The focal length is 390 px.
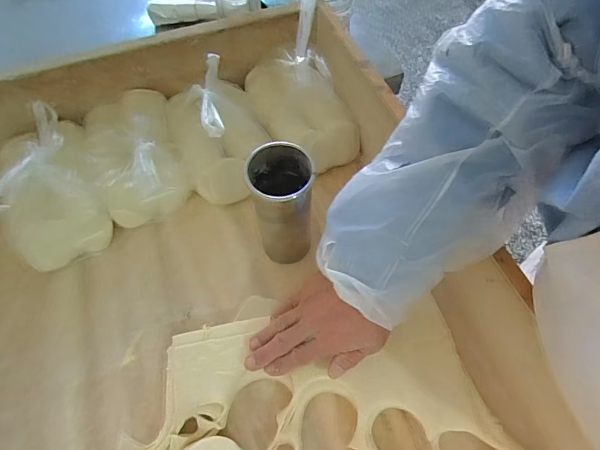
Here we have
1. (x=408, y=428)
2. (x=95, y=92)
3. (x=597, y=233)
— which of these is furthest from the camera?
(x=95, y=92)

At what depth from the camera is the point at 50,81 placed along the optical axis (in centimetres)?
50.0

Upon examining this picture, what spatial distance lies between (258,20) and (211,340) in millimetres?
425

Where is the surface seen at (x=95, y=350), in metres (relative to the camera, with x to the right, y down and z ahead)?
(-0.231, 0.141, 0.439)

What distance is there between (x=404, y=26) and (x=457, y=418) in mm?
2101

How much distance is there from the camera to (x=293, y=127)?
1.772 feet

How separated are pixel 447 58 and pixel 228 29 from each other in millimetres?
347

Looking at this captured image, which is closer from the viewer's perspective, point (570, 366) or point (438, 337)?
point (570, 366)

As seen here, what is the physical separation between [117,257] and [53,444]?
0.207 meters

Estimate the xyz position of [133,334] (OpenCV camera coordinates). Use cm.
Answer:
(-19.1, 12.6, 44.7)

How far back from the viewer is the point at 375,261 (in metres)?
0.321

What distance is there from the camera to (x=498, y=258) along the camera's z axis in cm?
35.7

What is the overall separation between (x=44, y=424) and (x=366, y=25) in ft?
6.886

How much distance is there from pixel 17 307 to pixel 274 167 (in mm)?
351

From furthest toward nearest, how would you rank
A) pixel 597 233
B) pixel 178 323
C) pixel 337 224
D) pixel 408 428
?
pixel 178 323, pixel 408 428, pixel 337 224, pixel 597 233

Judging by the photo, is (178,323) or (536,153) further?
(178,323)

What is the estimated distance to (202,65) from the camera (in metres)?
0.564

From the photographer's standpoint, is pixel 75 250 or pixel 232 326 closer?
pixel 232 326

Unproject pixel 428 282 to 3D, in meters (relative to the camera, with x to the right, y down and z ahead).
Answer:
(0.106, 0.048, 0.320)

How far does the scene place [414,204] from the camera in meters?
0.303

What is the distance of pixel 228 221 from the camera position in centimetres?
51.7

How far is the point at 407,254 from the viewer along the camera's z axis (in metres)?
0.311

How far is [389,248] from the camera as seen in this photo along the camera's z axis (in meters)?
0.315
